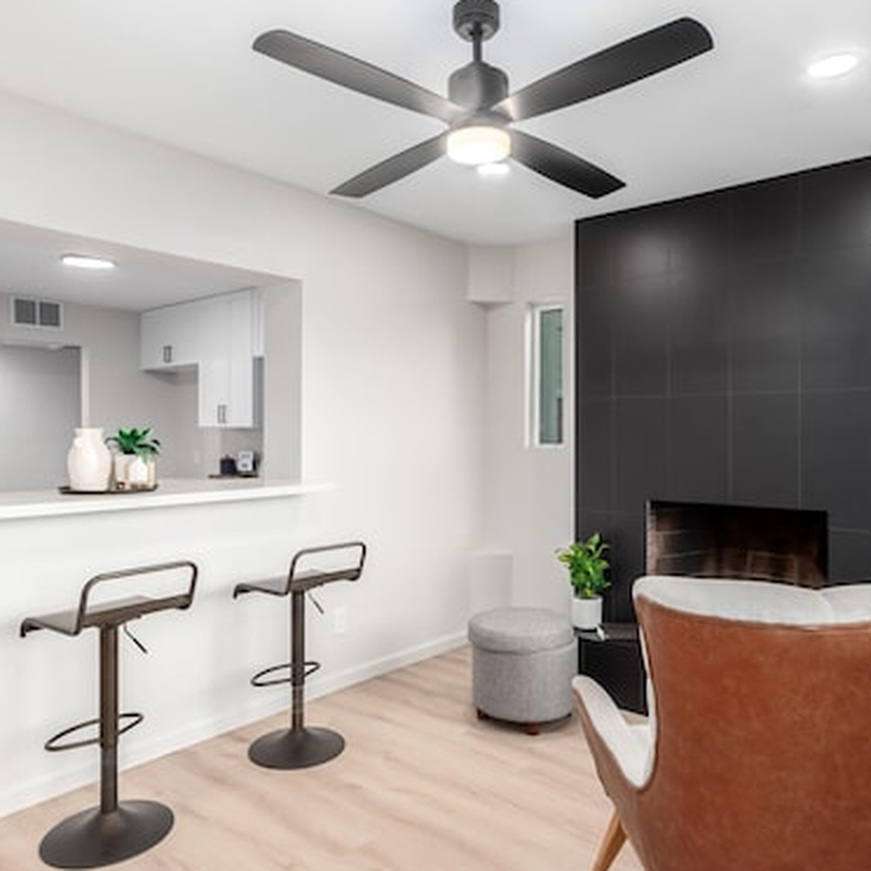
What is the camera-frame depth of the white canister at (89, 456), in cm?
292.6
